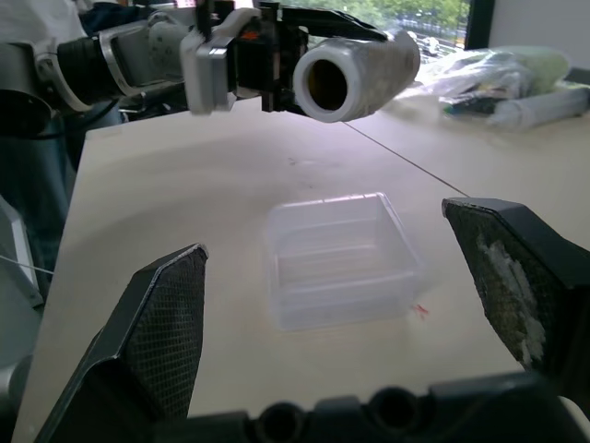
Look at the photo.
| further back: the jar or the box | box |
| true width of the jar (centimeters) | 4.4 |
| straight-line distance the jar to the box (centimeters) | 14.4 |
